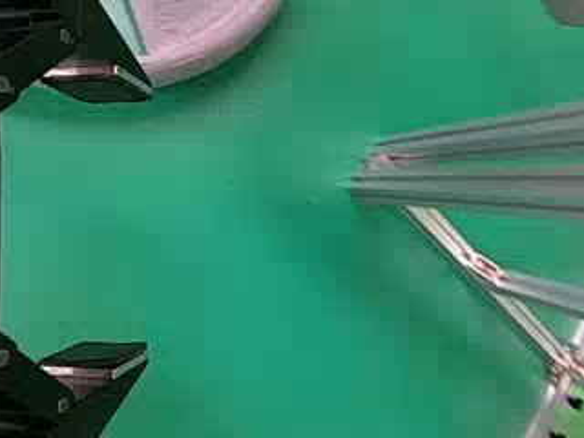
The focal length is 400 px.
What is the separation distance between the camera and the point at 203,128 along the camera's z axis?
0.983 ft

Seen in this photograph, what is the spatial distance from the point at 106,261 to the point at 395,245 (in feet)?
0.802

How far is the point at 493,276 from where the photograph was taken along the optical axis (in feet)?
1.212

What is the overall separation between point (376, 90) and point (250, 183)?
14.2cm

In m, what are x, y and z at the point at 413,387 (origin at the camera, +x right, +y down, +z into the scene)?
(0.126, 0.176, 0.396)

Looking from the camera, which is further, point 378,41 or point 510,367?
point 510,367

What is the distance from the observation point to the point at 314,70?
12.83 inches

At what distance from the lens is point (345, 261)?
1.167 ft

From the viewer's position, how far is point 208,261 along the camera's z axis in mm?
312

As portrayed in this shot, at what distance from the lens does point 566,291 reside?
0.305 m

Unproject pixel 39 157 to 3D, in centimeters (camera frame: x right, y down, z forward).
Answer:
(-16.0, -3.9, 26.5)

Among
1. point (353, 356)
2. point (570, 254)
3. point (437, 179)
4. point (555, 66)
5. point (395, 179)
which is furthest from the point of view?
point (570, 254)

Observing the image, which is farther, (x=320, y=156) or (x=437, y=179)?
(x=320, y=156)

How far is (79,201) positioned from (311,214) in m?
0.170

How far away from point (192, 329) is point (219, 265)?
0.174 ft

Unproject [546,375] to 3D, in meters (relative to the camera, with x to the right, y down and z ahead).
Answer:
(0.328, 0.202, 0.473)

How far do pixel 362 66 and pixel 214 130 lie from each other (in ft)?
0.465

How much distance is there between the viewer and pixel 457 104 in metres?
0.382

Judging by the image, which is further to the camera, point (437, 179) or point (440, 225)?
point (440, 225)

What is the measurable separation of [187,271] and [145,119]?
0.371ft

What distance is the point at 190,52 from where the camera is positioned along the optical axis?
0.254 meters

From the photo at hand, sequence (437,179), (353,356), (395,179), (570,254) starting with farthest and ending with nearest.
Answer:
(570,254) → (353,356) → (395,179) → (437,179)

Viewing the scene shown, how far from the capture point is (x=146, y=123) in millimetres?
286
